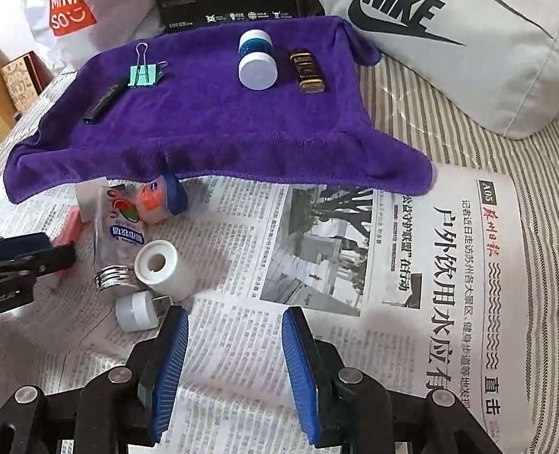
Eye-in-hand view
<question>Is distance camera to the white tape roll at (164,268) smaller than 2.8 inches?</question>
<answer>No.</answer>
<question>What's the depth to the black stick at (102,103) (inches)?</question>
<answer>~11.9 inches.</answer>
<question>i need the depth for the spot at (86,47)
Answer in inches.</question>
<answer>~14.1 inches.</answer>
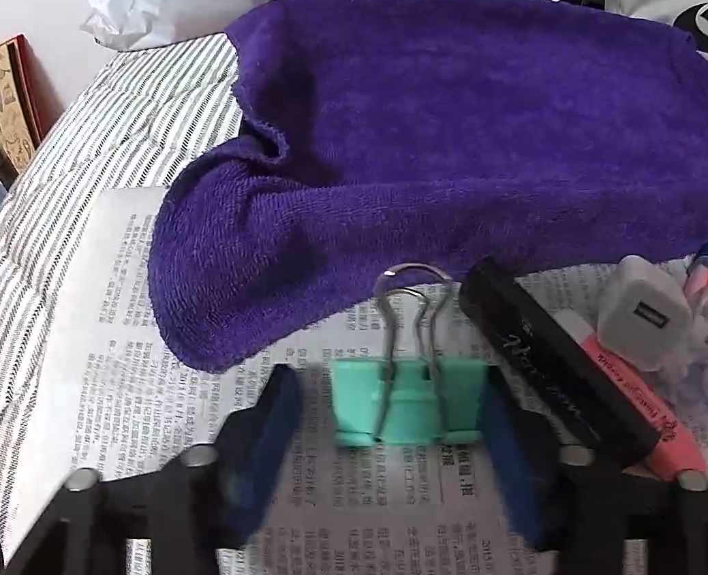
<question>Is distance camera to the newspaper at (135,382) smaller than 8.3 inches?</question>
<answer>Yes.</answer>
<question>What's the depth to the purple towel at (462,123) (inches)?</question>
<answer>~7.5 inches.</answer>
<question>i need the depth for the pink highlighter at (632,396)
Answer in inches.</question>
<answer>~4.2 inches.</answer>
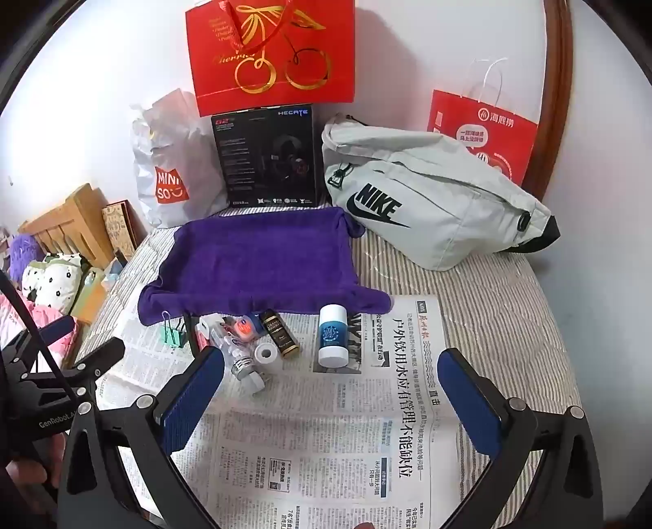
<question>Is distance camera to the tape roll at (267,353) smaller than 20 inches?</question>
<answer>Yes.</answer>
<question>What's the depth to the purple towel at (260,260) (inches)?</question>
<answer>~16.7 inches.</answer>
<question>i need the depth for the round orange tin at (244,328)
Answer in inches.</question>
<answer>~12.4 inches.</answer>
